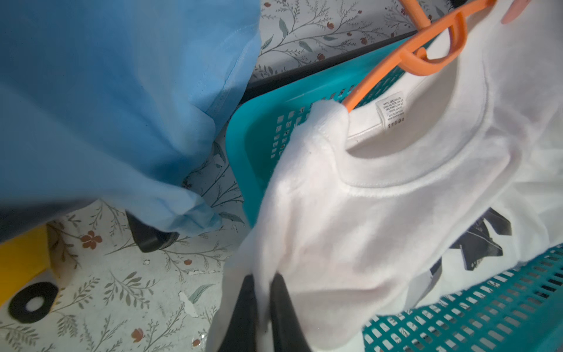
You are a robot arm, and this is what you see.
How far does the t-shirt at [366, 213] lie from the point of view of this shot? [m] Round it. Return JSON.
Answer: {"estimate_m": 0.12}
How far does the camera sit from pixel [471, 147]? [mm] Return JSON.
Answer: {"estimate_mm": 134}
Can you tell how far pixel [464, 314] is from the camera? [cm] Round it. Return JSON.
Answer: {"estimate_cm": 18}
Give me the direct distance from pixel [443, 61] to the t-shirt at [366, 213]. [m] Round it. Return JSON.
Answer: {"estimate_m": 0.11}
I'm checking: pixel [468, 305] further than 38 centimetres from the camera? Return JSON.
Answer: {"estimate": false}
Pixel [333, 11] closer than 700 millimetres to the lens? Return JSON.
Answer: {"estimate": true}
